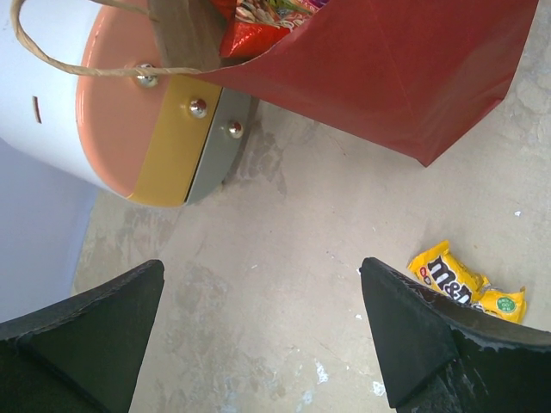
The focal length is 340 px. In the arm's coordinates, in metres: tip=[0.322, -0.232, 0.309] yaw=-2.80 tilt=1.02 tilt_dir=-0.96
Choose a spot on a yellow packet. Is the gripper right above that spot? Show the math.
Yellow packet: pixel (435, 267)
Spot straight below the gripper: (361, 258)
Error right in the picture ≈ 0.082 m
Error up in the picture ≈ -0.009 m
Picture right, in the arm's axes = (cos(yaw), sin(yaw)) = (cos(-2.80), sin(-2.80)) = (-0.942, -0.335)
Picture up, in the arm's axes = (-sin(yaw), cos(yaw)) = (0.335, -0.942)
Move = error right * picture right + error up * picture up = 0.082 * (-0.942, -0.335) + (-0.009) * (0.335, -0.942) = (-0.080, -0.019) m
Target = tip + move = (0.322, -0.232) + (-0.080, -0.019) = (0.242, -0.251) m
Distance to move = sqrt((-0.080)^2 + (-0.019)^2) = 0.082 m
Lined up (within 0.02 m)? 0.082 >= 0.02, so no
